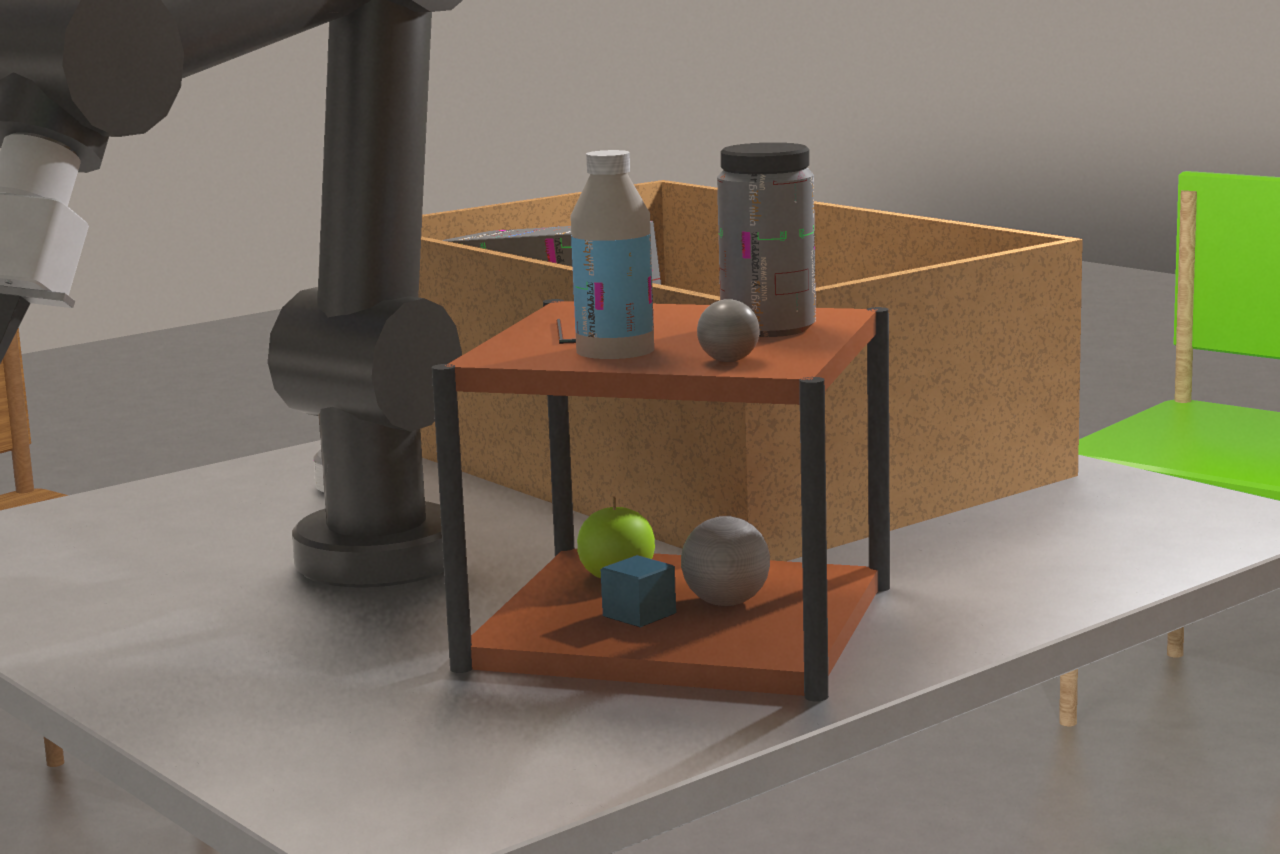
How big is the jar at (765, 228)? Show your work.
Real size ≈ 13.7 cm
Edges: (764, 143), (768, 336)
Size in the image = sqrt((768 - 764)^2 + (336 - 143)^2) = 193 px
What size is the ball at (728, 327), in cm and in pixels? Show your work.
Real size ≈ 4.2 cm
Edges: (728, 299), (728, 361)
Size in the image = 361 - 299 = 62 px
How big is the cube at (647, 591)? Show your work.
Real size ≈ 5.4 cm
Edges: (602, 591), (675, 591)
Size in the image = 675 - 602 = 73 px
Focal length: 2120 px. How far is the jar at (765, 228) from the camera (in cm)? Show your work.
Distance from the camera = focal length * real size / size in the image = 2120 * 13.7 / 193 = 150.5 cm
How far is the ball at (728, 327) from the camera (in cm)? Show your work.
Distance from the camera = focal length * real size / size in the image = 2120 * 4.2 / 62 = 143.6 cm
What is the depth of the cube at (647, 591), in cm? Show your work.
Distance from the camera = focal length * real size / size in the image = 2120 * 5.4 / 73 = 156.8 cm
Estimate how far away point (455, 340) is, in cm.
173.1
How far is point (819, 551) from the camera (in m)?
1.417
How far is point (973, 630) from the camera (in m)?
1.567
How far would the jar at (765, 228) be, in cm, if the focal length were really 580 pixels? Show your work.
Distance from the camera = focal length * real size / size in the image = 580 * 13.7 / 193 = 41.2 cm
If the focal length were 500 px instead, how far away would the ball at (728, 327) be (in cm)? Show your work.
Distance from the camera = focal length * real size / size in the image = 500 * 4.2 / 62 = 33.9 cm
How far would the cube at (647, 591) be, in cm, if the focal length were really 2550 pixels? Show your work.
Distance from the camera = focal length * real size / size in the image = 2550 * 5.4 / 73 = 188.6 cm
